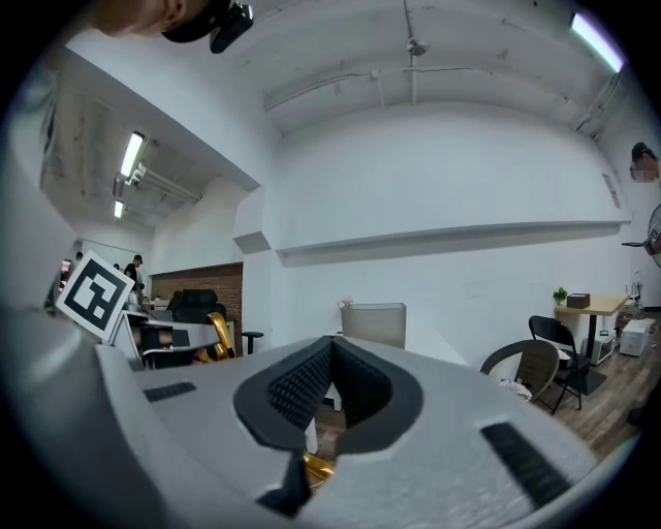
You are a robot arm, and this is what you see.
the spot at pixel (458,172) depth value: 97 cm
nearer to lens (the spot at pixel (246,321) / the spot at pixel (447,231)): The spot at pixel (447,231)
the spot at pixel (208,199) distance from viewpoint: 220 cm
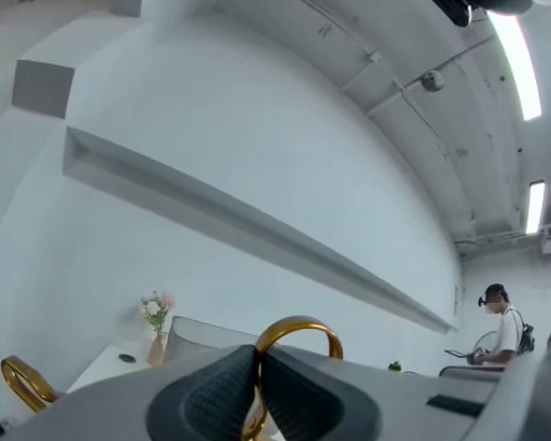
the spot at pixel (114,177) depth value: 64 cm
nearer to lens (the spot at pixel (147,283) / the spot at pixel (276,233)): The spot at pixel (147,283)
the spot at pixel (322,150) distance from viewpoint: 116 cm
